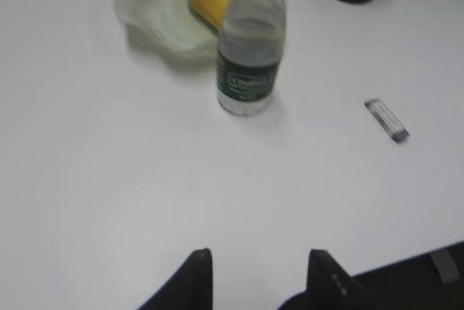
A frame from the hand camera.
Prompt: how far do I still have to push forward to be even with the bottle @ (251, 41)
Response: 0.250 m from the fingertips.

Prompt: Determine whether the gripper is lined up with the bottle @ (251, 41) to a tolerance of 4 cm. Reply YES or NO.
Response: NO

